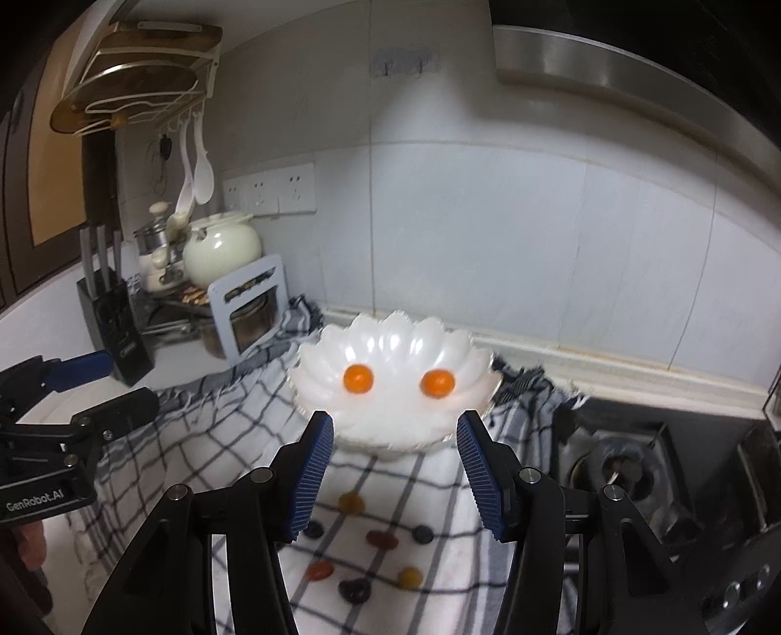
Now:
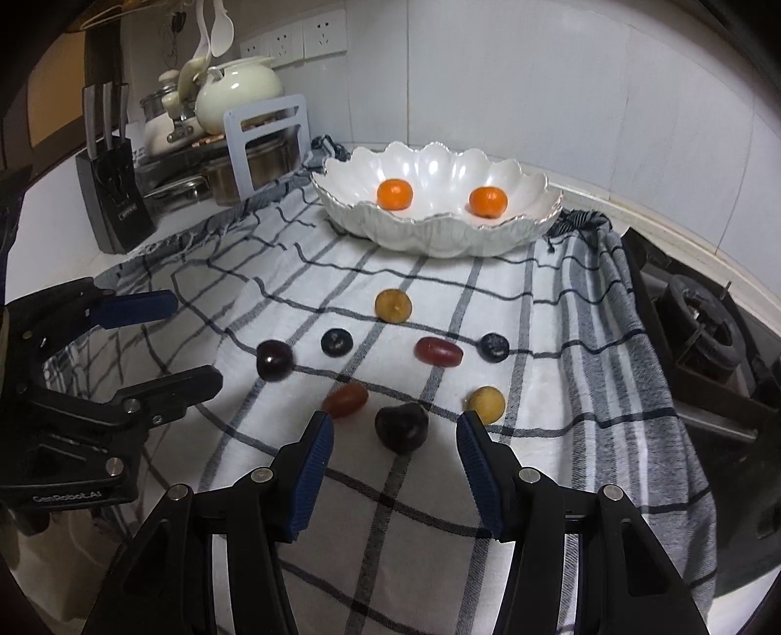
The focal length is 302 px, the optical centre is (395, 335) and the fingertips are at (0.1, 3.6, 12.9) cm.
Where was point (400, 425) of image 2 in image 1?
[353, 589]
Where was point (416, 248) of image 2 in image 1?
[372, 447]
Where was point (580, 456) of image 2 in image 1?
[472, 609]
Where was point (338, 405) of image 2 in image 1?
[314, 576]
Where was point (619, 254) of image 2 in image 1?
[545, 435]
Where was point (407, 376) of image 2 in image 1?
[360, 555]
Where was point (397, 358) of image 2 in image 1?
[354, 542]
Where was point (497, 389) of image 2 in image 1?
[418, 569]
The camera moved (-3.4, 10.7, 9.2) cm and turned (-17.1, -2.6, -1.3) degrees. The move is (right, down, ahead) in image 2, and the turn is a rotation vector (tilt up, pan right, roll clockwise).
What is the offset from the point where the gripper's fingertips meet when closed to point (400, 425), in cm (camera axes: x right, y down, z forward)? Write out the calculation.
Same point in image 1: (353, 589)
Lens distortion: too large to triangulate
Estimated depth ≈ 15.1 cm
Right of the camera ≈ 0.3 cm
Down from the camera ≈ 4.7 cm
Offset = (right, down, depth) − fingertips = (0.3, 4.7, 15.1) − (0.1, 3.6, 12.9) = (0.2, 1.1, 2.2) cm
Between the fingers? no
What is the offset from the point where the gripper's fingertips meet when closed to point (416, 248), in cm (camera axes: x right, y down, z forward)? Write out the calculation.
Same point in image 1: (372, 447)
Lens distortion: too large to triangulate
Estimated depth ≈ 26.0 cm
Right of the camera ≈ 1.9 cm
Down from the camera ≈ -7.7 cm
Offset = (right, down, depth) − fingertips = (1.9, -7.7, 26.0) − (0.1, 3.6, 12.9) = (1.8, -11.3, 13.1) cm
Between the fingers? no
